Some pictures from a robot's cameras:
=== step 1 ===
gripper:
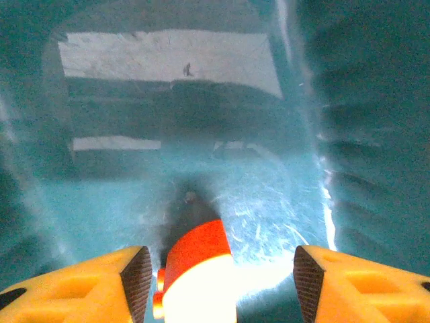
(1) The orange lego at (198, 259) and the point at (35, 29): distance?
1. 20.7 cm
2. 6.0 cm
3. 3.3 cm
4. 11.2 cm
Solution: 4.
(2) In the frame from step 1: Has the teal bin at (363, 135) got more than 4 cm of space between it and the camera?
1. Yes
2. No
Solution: 1.
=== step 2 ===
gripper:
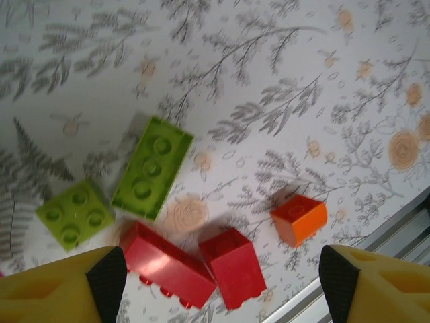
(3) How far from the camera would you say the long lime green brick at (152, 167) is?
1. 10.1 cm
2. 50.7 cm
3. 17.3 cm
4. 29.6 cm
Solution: 3.
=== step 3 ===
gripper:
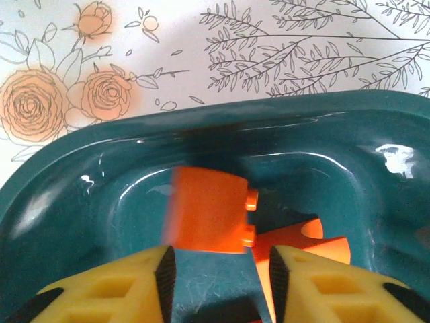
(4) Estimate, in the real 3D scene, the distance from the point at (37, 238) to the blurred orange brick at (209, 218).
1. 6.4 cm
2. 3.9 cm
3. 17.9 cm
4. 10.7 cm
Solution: 1.
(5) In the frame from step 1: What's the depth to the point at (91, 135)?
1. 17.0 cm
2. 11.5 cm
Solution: 2.
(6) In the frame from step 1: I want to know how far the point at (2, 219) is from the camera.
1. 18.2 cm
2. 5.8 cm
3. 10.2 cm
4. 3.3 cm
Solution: 3.
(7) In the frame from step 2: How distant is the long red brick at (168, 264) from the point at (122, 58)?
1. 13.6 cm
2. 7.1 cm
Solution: 1.
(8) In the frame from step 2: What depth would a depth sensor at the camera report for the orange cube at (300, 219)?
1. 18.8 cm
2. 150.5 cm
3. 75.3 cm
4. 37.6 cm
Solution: 1.
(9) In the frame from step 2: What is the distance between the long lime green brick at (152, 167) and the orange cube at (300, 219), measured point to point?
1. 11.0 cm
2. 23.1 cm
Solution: 1.
